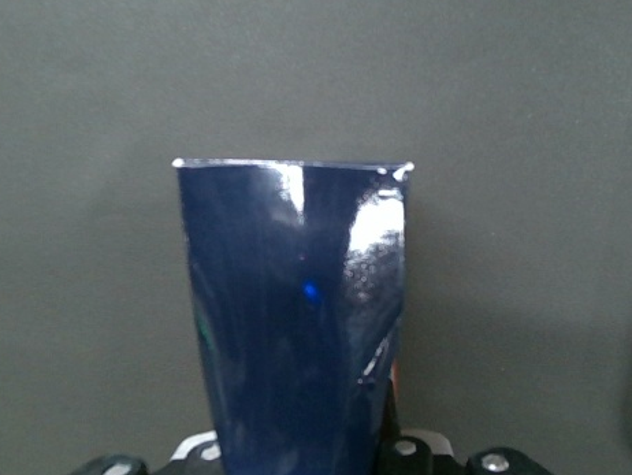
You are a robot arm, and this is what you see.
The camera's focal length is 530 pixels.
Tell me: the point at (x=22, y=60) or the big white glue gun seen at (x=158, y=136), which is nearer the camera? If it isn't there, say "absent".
absent
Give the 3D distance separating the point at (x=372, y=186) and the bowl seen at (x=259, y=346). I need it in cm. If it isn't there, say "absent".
absent
